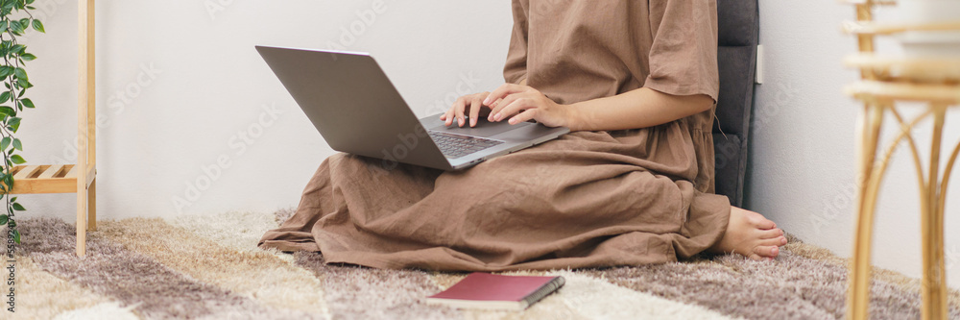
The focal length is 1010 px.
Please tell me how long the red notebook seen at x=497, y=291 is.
0.6 feet.
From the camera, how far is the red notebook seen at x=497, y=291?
4.2 feet.
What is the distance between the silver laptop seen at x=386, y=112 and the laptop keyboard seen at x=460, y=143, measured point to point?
0.7 feet.
